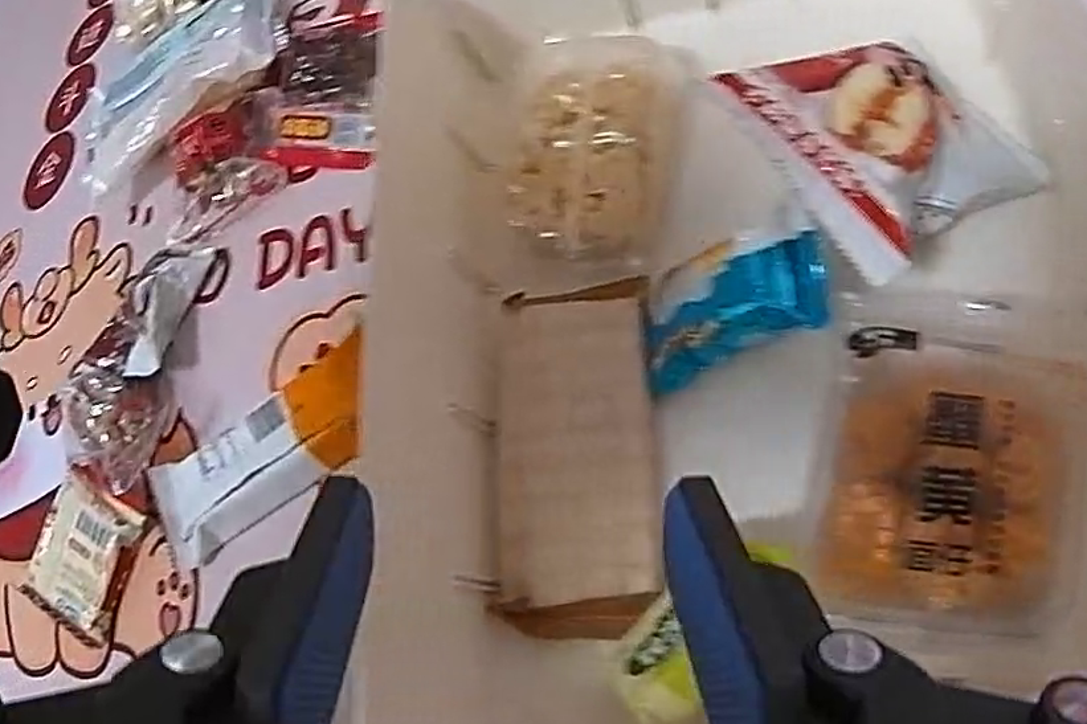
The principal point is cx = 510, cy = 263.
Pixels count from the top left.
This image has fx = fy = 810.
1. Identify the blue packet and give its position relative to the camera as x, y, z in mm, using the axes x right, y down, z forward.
[73, 2, 250]
